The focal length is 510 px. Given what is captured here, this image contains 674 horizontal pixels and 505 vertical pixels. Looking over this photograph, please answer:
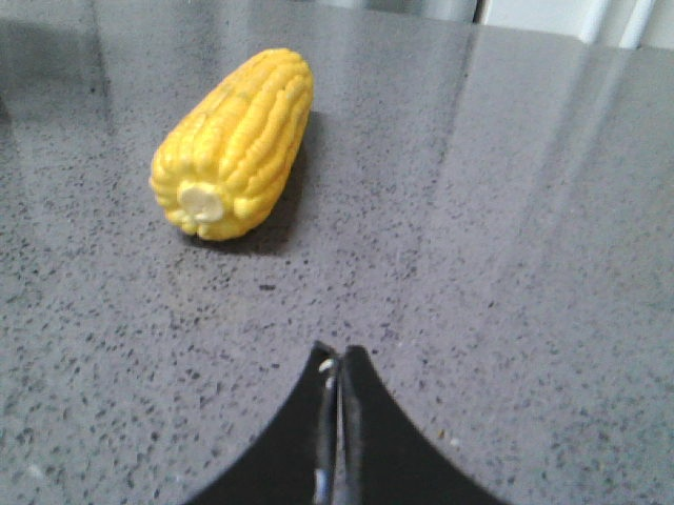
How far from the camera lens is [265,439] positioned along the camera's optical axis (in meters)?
0.073

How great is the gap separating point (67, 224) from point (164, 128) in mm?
102

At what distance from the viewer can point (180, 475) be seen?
137 millimetres

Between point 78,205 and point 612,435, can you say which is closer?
point 612,435

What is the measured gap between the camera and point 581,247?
0.820 feet

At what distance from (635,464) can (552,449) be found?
0.083 feet

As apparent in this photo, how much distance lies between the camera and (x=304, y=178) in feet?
0.893

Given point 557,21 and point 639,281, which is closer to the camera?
point 639,281

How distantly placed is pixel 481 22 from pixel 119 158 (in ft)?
1.619

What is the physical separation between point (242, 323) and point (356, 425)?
4.49 inches

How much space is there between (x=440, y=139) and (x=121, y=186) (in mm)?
194

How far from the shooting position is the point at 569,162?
328 millimetres

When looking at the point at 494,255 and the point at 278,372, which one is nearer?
the point at 278,372

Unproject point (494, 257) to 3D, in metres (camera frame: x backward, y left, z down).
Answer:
(-0.235, -0.070, 0.007)

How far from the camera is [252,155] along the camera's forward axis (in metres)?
0.199

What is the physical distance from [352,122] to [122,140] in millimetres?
140

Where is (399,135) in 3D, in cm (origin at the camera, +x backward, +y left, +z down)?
(-33.2, -3.8, -6.9)

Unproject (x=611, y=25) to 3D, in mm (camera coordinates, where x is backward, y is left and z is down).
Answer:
(-592, -307, -246)

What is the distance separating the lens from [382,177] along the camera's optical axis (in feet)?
0.930

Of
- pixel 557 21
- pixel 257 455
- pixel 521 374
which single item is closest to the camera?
pixel 257 455

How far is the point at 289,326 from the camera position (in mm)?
185

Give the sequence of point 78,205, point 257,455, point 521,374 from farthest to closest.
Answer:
point 78,205
point 521,374
point 257,455

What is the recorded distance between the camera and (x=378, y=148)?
312 millimetres
